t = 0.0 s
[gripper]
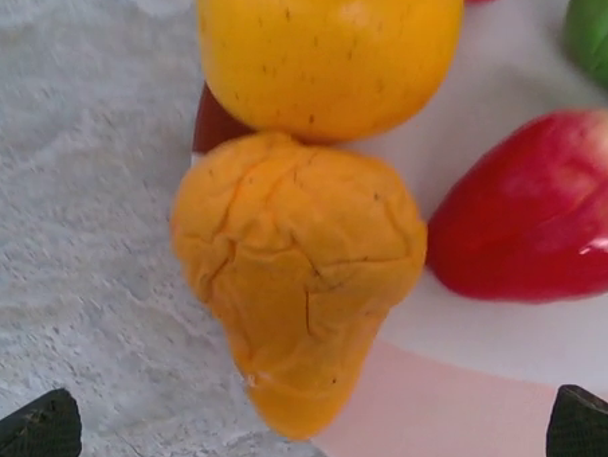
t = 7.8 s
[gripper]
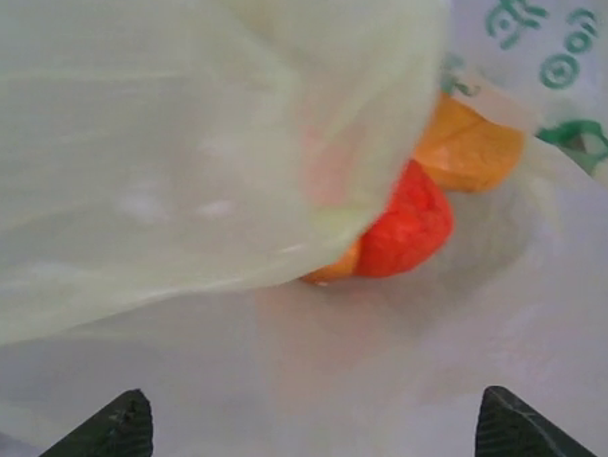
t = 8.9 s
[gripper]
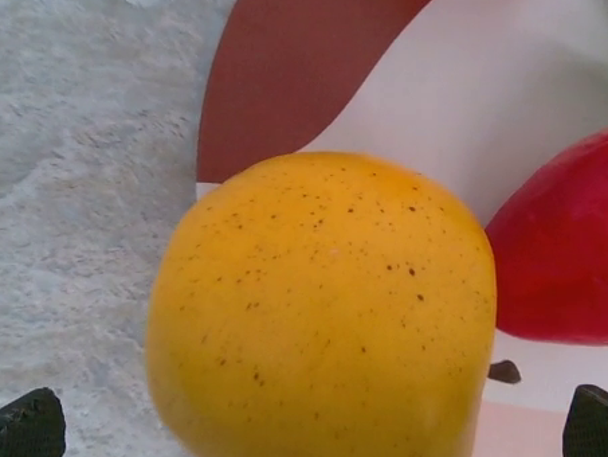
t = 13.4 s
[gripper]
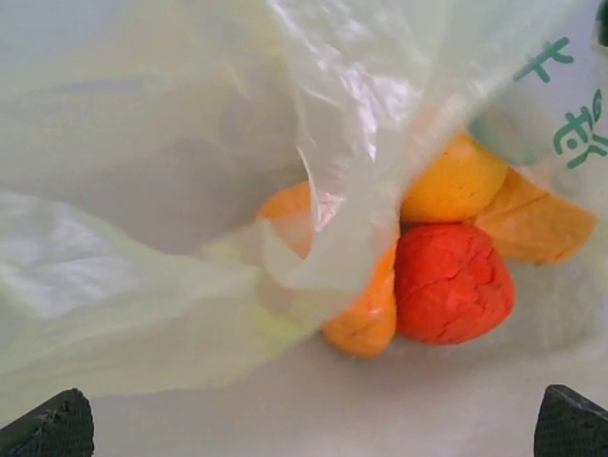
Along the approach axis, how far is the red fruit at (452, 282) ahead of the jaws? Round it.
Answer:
13 centimetres
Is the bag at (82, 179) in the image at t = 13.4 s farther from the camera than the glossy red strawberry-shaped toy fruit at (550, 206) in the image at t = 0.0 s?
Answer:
yes
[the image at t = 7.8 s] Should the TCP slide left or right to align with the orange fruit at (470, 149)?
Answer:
right
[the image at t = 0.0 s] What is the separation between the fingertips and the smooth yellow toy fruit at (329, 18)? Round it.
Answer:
9 centimetres
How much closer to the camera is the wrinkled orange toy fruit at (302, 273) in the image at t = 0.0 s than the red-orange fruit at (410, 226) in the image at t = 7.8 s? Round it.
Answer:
13 centimetres
